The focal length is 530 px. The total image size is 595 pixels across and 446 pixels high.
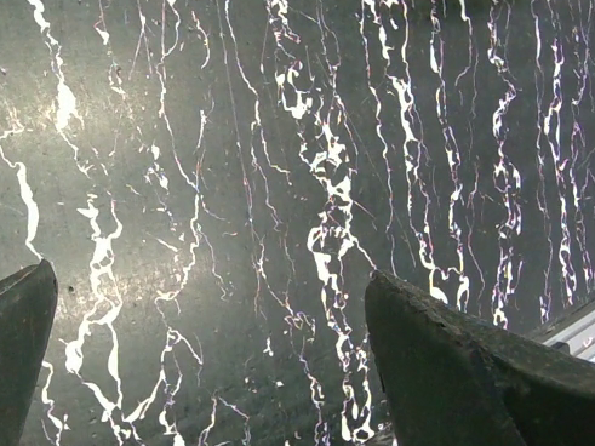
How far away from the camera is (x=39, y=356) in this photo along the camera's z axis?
13.0 cm

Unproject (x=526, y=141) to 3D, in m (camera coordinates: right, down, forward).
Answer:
(0.263, -0.096, 0.657)

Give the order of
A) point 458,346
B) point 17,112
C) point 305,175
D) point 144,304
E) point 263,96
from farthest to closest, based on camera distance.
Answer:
point 305,175 > point 263,96 > point 144,304 > point 17,112 > point 458,346

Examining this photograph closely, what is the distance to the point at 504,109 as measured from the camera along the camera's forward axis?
24.58 inches

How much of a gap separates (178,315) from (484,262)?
37.9 cm

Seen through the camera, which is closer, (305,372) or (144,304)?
(144,304)

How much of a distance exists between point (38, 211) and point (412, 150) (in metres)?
0.355

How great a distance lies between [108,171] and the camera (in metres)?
0.330

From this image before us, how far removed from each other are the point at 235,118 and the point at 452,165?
0.270 m

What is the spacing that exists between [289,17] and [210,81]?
0.093 m

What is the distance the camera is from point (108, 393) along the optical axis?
343mm

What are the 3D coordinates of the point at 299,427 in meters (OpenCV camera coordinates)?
(0.000, 0.175, 0.459)

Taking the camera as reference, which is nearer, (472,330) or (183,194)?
(472,330)

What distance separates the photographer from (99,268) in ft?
1.087

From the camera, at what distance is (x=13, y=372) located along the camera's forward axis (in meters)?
0.111

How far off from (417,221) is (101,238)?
1.056 ft

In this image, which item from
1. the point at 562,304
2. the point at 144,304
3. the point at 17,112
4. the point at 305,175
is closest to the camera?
the point at 17,112

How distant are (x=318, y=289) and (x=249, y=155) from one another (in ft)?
0.440

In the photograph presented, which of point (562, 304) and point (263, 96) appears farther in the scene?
point (562, 304)

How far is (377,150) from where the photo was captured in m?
0.495

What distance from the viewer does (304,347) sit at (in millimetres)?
456

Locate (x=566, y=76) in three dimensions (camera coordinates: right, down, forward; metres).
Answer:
(0.332, -0.184, 0.707)

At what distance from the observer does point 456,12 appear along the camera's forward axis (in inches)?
21.87
